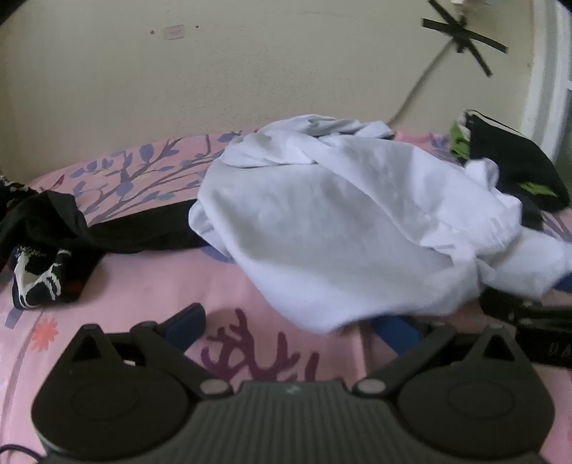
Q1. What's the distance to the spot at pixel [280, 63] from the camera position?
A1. about 334mm

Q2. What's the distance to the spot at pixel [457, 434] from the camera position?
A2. about 36mm

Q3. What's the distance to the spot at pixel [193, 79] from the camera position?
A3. about 327mm

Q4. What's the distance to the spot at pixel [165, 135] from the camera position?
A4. about 381mm

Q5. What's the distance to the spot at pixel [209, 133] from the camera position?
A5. about 395mm

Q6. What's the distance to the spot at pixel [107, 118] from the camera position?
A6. about 330mm

